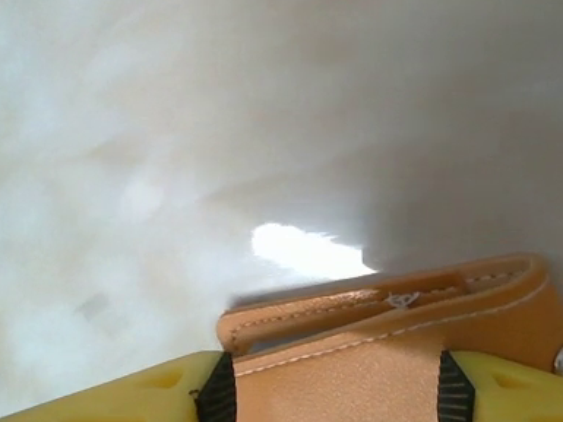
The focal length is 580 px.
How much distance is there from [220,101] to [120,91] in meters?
0.027

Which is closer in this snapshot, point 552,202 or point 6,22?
point 552,202

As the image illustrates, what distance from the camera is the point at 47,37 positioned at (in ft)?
0.436

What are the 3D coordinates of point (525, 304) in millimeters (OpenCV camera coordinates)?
(38, 15, 89)

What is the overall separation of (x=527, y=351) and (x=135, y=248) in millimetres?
91

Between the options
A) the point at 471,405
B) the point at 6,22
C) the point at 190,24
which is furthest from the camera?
the point at 6,22

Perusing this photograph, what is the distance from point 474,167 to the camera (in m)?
0.090

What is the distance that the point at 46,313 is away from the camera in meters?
0.173

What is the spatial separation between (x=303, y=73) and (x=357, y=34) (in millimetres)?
13

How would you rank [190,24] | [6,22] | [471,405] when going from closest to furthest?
1. [471,405]
2. [190,24]
3. [6,22]

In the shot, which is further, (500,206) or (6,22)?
(6,22)

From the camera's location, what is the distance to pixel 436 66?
0.286 feet

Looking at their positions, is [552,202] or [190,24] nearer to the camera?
[552,202]

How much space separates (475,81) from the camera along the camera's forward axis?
85 mm

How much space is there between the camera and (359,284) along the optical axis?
0.361 ft

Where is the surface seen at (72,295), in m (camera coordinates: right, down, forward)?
(-0.056, 0.022, 0.163)

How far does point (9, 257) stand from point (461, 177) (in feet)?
0.446

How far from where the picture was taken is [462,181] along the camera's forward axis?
92 millimetres

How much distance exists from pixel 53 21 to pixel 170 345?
81mm

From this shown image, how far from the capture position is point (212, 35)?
0.108 metres

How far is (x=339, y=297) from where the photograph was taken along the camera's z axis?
0.110 m

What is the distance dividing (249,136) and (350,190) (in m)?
0.023

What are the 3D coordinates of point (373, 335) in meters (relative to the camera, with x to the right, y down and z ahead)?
(0.016, 0.022, 0.103)
